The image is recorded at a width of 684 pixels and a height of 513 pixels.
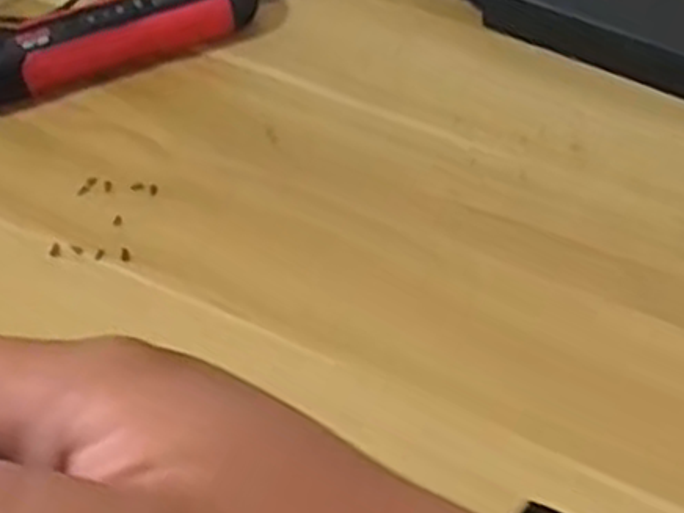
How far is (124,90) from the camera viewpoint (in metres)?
0.56

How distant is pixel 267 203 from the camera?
0.52m

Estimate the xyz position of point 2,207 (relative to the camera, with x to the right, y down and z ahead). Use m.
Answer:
(-0.169, -0.024, 0.518)

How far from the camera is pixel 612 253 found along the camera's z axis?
0.50 metres

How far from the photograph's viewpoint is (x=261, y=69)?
22.33 inches

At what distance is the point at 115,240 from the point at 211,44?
5.30 inches

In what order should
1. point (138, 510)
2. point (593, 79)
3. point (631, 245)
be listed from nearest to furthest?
point (138, 510), point (631, 245), point (593, 79)

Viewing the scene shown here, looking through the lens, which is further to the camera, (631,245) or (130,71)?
(130,71)

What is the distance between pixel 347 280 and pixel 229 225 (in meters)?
0.07

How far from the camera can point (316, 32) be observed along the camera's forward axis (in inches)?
22.93

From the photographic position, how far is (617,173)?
0.52m

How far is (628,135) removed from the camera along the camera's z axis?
0.53 metres

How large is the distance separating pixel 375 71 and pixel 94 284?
0.616ft

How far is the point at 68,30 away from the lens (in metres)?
0.55

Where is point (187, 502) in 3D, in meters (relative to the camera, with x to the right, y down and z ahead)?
(-0.025, 0.040, 0.168)

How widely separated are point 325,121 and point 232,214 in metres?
0.07

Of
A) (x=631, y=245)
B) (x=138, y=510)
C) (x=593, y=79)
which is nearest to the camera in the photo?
(x=138, y=510)

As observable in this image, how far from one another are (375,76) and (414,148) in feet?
0.18

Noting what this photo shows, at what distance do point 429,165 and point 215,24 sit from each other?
14.4 centimetres

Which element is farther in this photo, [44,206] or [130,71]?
[130,71]

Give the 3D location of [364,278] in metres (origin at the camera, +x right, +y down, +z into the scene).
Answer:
(0.011, 0.011, 0.501)

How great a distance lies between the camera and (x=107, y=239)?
50.9 cm

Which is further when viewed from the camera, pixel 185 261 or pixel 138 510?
pixel 185 261
